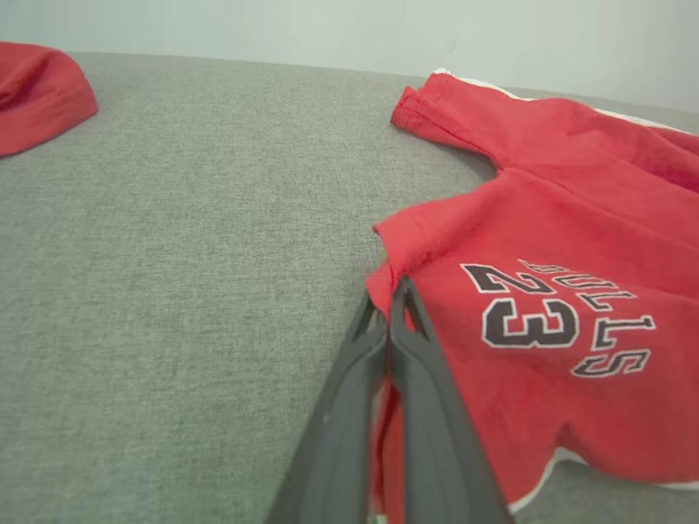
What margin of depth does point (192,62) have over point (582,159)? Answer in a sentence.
The depth of point (192,62) exceeds that of point (582,159) by 4.2 inches.

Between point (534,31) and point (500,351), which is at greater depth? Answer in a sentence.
When point (534,31) and point (500,351) are compared by camera distance, the farther is point (534,31).

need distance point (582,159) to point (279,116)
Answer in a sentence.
The straight-line distance between point (582,159) and point (279,116) is 8.2 inches.

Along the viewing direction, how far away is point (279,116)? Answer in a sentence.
The range from the camera to point (279,116) is 10.0 inches.

